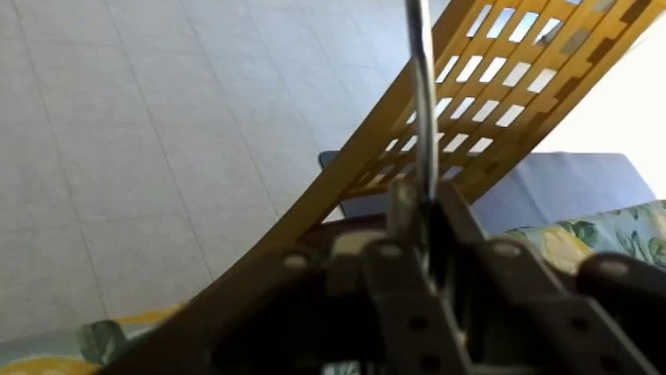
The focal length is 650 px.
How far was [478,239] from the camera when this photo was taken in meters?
0.139

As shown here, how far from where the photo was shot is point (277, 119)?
5.448 ft

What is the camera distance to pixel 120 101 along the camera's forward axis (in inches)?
54.58

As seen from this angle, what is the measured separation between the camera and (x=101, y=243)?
1174 millimetres

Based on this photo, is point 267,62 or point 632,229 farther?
point 267,62

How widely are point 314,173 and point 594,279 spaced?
4.968 ft

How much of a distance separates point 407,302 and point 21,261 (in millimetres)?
1107

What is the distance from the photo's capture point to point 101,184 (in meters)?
1.244

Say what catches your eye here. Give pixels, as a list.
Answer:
- spoon (421, 42)

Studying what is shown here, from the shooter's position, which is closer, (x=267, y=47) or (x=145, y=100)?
(x=145, y=100)

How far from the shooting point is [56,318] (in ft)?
3.459

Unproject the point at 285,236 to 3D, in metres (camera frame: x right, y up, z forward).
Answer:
(-0.066, -0.067, 0.885)

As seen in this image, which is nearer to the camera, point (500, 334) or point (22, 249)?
point (500, 334)

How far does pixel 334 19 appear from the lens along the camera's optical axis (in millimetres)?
2121

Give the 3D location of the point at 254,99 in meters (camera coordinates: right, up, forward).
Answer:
(-0.204, 0.229, 1.654)

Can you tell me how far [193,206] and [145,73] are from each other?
1.188 ft

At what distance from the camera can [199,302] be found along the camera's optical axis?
0.111 m

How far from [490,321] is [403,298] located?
2.7 centimetres
